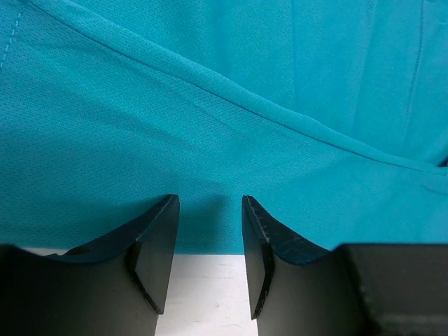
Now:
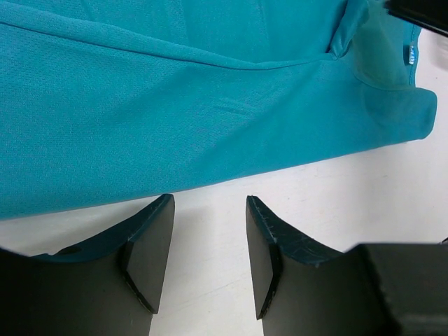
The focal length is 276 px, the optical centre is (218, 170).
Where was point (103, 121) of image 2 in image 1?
[278, 189]
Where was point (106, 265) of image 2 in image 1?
on the gripper
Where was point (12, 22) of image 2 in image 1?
[252, 109]
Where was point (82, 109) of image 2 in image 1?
[269, 178]
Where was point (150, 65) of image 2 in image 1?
[321, 149]
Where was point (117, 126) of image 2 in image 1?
[285, 194]
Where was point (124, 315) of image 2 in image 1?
on the gripper
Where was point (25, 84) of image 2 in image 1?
[243, 154]
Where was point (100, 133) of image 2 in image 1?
[272, 198]
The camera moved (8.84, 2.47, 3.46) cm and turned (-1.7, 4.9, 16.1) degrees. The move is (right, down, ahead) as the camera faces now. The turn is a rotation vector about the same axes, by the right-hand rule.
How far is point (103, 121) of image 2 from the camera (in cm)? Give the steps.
Match in image 1: (278, 189)
Lens distortion: small
Corrected for the turn = (278, 189) rotated by (1.7, -4.9, -16.1) degrees = (256, 167)
Disparity in x = 256 − 103 = 153 px
Pixels from centre = 256 − 218 = 38 px
Depth = (focal length × move right − pixels from centre × move ahead) / disparity = (276 × 8.84 − 38 × 3.46) / 153 = (2439.84 − 131.48) / 153 = 2308.36 / 153 = 15.1 cm
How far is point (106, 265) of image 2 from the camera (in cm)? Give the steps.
Match in image 1: it moves with the camera, so can't triangulate
Depth ≈ 6.4 cm
